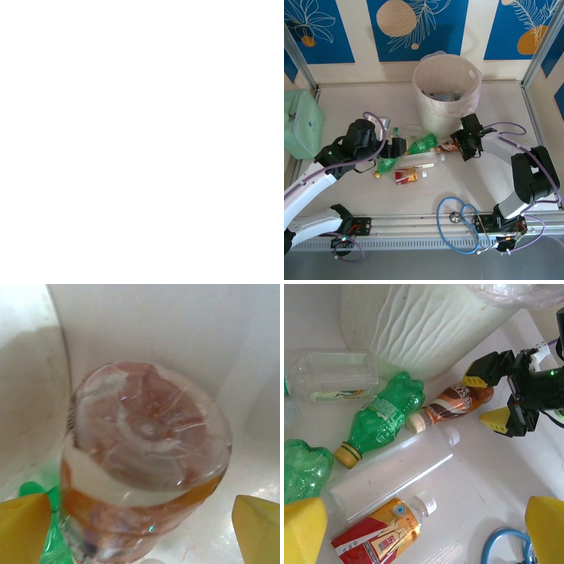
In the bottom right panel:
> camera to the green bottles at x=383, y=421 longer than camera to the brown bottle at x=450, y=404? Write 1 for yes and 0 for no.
0
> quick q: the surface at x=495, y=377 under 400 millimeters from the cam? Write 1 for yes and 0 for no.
1
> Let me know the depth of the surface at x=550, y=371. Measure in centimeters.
about 29.9 centimeters
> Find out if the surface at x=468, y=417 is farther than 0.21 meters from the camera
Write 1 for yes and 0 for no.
1
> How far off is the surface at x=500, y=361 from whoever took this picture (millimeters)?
about 330 millimeters
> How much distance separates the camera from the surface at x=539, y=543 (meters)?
about 0.086 meters
